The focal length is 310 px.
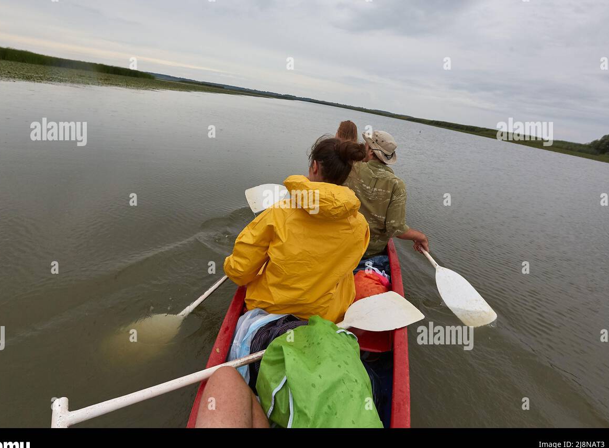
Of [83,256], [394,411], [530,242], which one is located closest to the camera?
[394,411]

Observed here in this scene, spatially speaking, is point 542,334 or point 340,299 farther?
point 542,334

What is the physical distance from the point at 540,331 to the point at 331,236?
4.64 metres

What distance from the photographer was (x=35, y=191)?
5.81 metres

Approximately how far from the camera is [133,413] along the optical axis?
2.65 meters

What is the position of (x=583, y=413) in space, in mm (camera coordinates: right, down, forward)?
(3154, 2154, 3626)

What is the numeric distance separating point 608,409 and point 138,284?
6.02 metres

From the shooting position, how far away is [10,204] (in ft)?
17.0

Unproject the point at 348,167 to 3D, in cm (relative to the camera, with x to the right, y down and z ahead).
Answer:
(34, -44, 240)

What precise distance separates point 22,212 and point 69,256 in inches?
68.3

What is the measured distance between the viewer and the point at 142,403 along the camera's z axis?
107 inches

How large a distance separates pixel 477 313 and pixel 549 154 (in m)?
46.6

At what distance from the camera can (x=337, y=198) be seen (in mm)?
1990

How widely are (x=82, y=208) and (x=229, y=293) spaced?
3675mm

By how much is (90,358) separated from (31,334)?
0.75m

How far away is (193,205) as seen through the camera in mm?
6679

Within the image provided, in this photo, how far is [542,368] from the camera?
417 centimetres

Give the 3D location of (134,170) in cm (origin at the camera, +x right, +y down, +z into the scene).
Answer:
(-445, -140, 782)

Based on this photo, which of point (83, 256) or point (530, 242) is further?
point (530, 242)

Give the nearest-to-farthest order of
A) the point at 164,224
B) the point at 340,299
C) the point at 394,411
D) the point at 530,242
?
the point at 394,411 < the point at 340,299 < the point at 164,224 < the point at 530,242

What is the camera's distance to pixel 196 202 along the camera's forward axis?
6879 millimetres

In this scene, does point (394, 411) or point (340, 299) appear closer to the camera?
point (394, 411)

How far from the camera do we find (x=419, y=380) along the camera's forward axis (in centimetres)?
361
